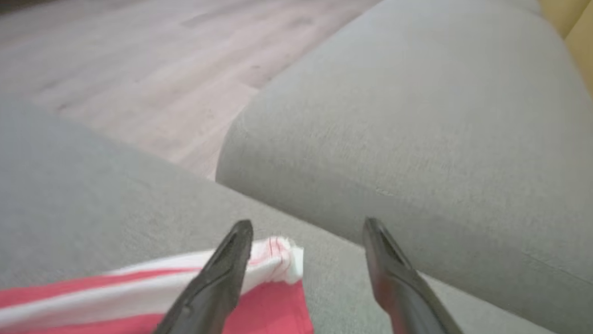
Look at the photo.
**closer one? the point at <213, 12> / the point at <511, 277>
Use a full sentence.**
Weighing the point at <213, 12> against the point at <511, 277> for camera distance, the nearer is the point at <511, 277>.

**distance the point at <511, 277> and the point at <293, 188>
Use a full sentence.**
The Euclidean distance from the point at <511, 277> to the point at <293, 188> measures 10.0 in.

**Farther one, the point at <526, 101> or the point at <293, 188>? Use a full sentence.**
Of the pair the point at <526, 101> and the point at <293, 188>, the one farther out is the point at <526, 101>.

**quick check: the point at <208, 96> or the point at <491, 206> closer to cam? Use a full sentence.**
When the point at <208, 96> and the point at <491, 206> are compared by distance to the camera, the closer is the point at <491, 206>.

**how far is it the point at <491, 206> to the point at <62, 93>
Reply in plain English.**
Straight-line distance, the point at <491, 206> to the point at <62, 93>: 56.1 in.

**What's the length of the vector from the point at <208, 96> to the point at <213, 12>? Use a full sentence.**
A string stretched from the point at <208, 96> to the point at <213, 12> would measure 37.9 in.

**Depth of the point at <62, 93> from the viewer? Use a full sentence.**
The point at <62, 93> lies at roughly 44.2 in from the camera.

